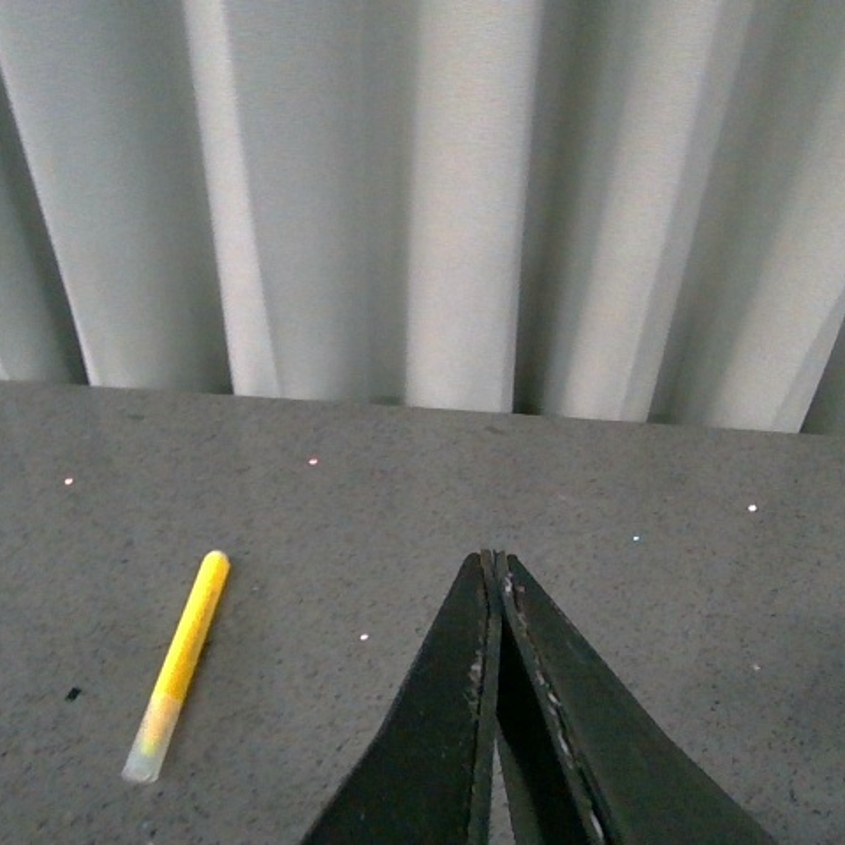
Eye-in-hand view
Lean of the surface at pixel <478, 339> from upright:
6°
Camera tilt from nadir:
58°
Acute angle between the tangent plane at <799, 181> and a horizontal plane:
86°
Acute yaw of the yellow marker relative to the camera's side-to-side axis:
87°
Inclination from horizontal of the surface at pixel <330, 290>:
86°
